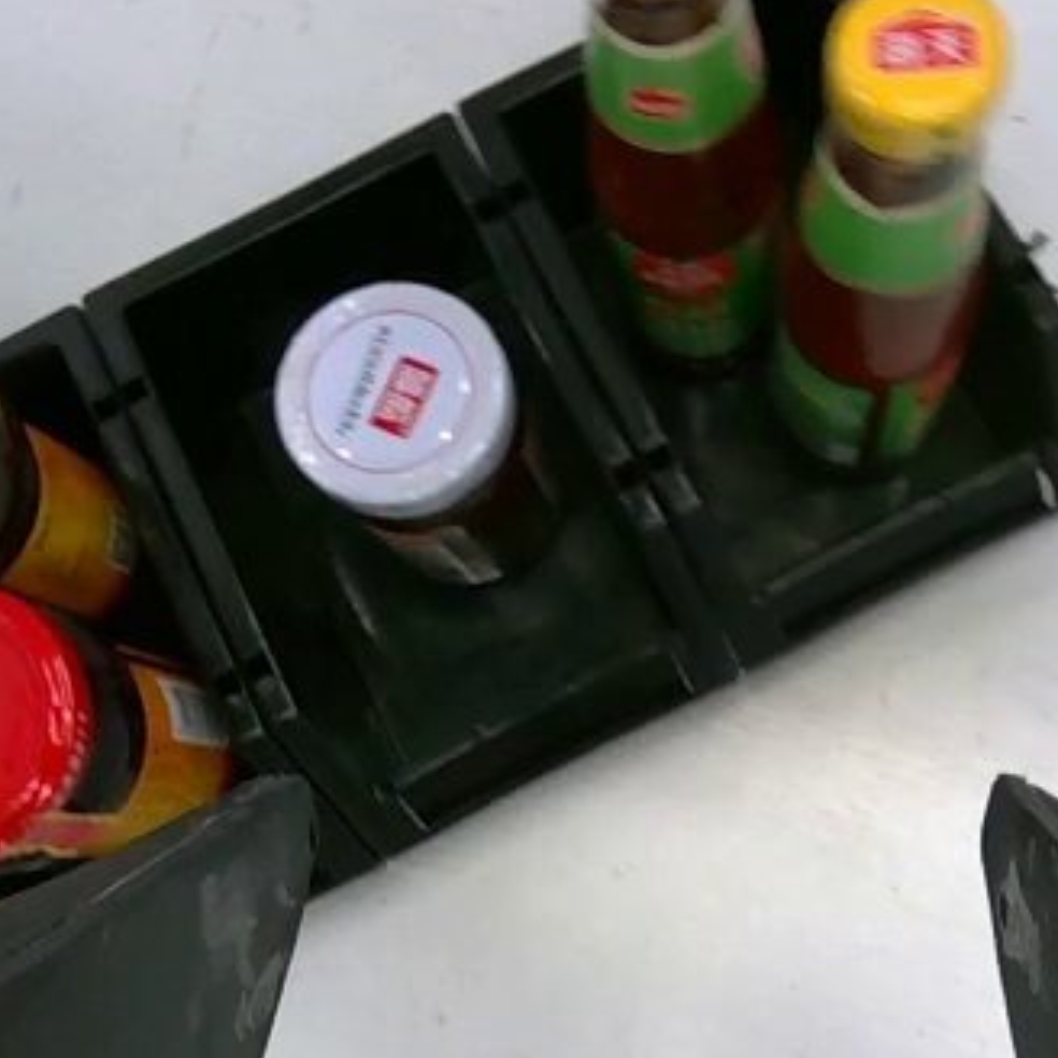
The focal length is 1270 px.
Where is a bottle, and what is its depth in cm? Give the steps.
Position in the image: (895, 211)
Edge pixels: (798, 211), (984, 233)
Apparent size = √((984 − 798)² + (233 − 211)²) = 187 px
Actual size ≈ 4.1 cm
Distance = focal length × actual size ÷ apparent size = 1270 × 4.1 ÷ 187 = 27.8 cm
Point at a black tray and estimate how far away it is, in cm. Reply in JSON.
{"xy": [420, 695], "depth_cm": 41.2}
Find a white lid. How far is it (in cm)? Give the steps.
Position in the image: (391, 388)
Edge pixels: (275, 399), (514, 399)
Apparent size = 514 − 275 = 239 px
Actual size ≈ 6.3 cm
Distance = focal length × actual size ÷ apparent size = 1270 × 6.3 ÷ 239 = 33.5 cm
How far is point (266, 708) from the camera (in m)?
0.34
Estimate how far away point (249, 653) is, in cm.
33.8
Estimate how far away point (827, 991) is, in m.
0.39
